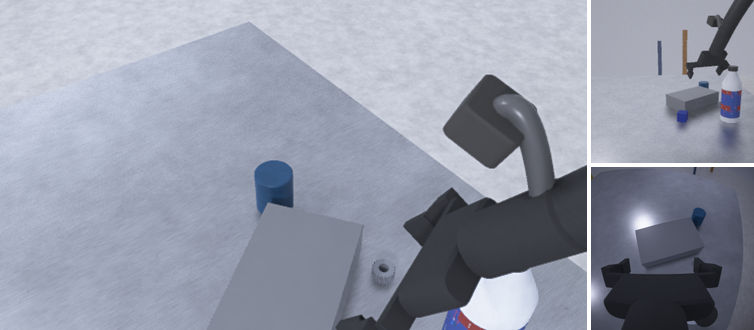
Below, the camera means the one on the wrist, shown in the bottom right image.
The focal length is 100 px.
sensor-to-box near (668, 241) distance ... 27 centimetres
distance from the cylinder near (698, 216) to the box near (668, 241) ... 13 centimetres
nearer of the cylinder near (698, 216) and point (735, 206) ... the cylinder near (698, 216)
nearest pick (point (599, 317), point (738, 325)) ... point (599, 317)
